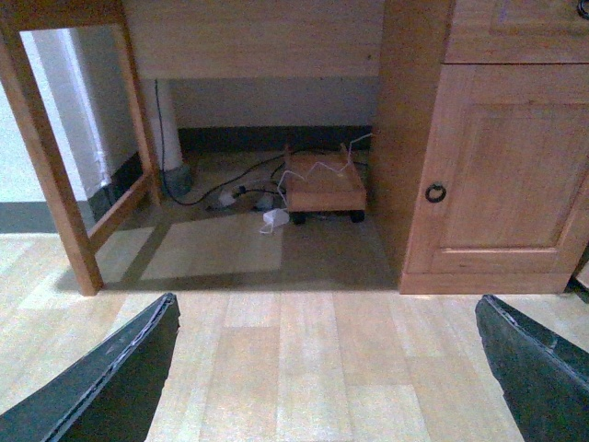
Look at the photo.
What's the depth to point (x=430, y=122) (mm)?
703 mm.

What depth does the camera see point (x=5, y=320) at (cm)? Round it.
84 cm.

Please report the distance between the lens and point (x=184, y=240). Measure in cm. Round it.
112 cm.

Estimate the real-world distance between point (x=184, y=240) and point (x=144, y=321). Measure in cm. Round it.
108 cm.

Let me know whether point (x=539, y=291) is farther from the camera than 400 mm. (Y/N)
Y.

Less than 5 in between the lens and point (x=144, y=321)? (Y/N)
Y.

